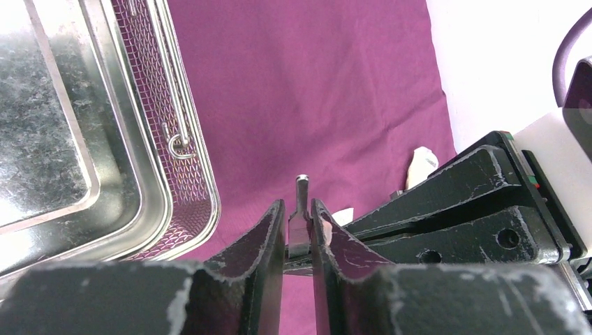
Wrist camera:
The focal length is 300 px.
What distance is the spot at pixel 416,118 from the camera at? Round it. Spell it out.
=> twenty-two inches
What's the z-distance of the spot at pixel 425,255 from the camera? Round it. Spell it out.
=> six inches
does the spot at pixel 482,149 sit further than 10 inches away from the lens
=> no
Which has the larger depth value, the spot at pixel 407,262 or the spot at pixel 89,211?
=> the spot at pixel 89,211
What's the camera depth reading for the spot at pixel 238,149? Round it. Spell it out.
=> twelve inches
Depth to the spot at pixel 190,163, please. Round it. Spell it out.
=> eight inches
